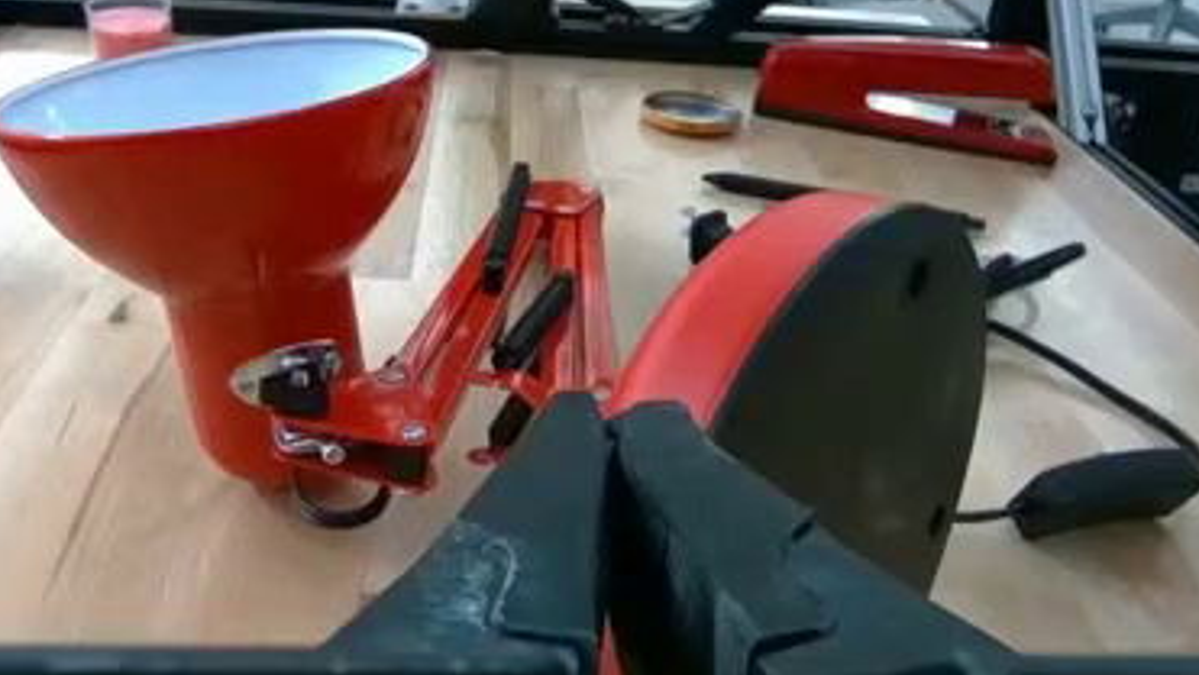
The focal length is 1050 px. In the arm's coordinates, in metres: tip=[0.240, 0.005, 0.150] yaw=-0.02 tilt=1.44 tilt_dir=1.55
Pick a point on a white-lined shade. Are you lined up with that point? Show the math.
White-lined shade: at (253, 75)
Going straight down, the gripper lands: below the image
Error right in the image ≈ -0.083 m
Error up in the image ≈ 0.191 m
Image right, in the arm's axes = (cos(yaw), sin(yaw)) = (cos(-0.02), sin(-0.02)) = (1.000, -0.020)
Image up, in the arm's axes = (-sin(yaw), cos(yaw)) = (0.020, 1.000)
Move = error right * image right + error up * image up = -0.083 * (1.000, -0.020) + 0.191 * (0.020, 1.000) = (-0.079, 0.193) m
Target = tip + move = (0.240, 0.005) + (-0.079, 0.193) = (0.161, 0.198) m
Distance to move = sqrt((-0.079)^2 + 0.193^2) = 0.209 m
Lined up (within 0.02 m)? 0.209 >= 0.02, so no
